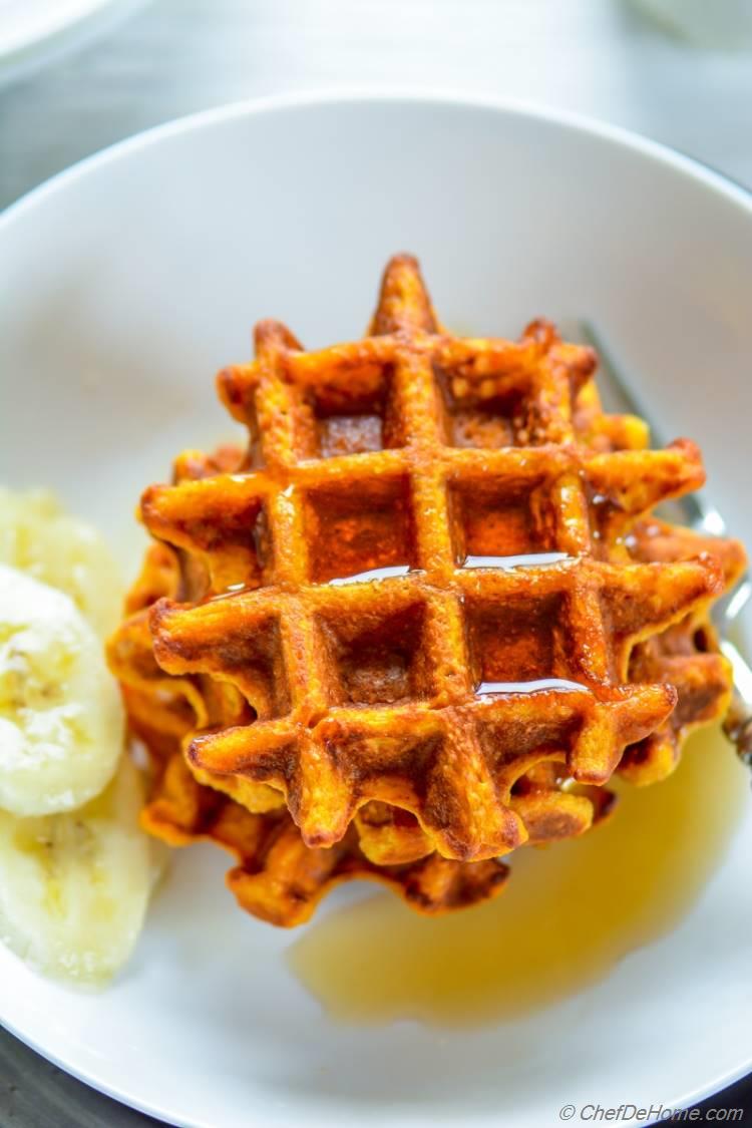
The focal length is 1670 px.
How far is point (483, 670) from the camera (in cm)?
27.9
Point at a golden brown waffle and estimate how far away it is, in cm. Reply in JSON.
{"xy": [381, 828], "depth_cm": 28.5}
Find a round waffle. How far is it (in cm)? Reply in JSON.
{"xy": [422, 590], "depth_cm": 27.4}
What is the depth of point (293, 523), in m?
0.282
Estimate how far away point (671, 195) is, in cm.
34.0
